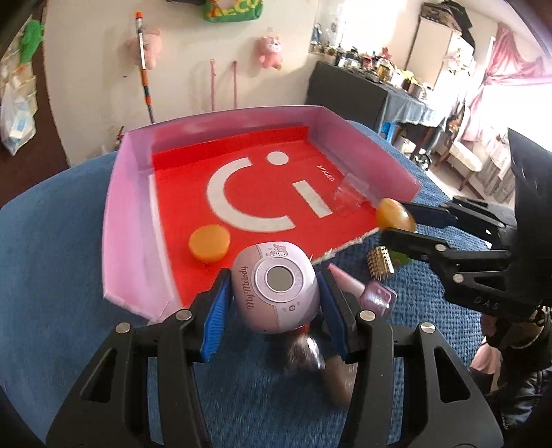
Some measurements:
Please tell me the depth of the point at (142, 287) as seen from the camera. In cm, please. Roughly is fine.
About 15 cm.
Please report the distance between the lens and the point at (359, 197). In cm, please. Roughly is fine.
24 cm, roughly.
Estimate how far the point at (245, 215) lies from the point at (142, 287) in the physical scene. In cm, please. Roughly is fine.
About 13 cm, straight-line.
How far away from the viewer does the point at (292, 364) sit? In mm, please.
Roughly 129 mm.
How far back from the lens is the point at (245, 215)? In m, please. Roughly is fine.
0.23 m.
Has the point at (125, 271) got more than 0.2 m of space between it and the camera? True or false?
false
